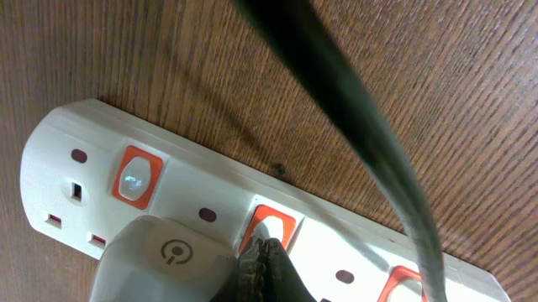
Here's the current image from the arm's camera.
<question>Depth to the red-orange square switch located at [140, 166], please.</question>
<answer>10.2cm.</answer>
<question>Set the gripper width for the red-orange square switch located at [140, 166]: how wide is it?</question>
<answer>1.6cm.</answer>
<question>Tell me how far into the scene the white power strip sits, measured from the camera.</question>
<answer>10.0cm.</answer>
